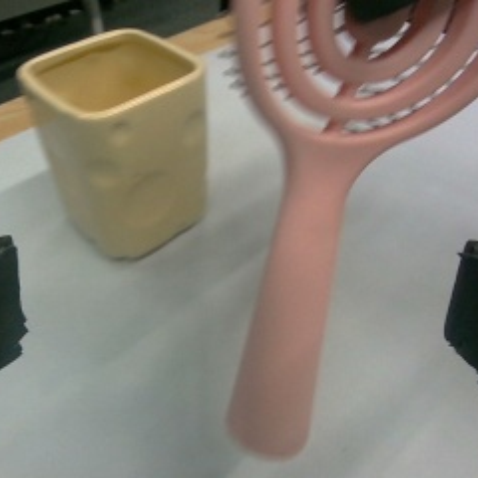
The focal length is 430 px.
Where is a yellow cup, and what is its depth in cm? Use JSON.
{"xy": [118, 140], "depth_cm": 21.2}
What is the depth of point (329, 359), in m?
0.235
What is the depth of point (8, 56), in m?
1.861
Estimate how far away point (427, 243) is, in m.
0.288
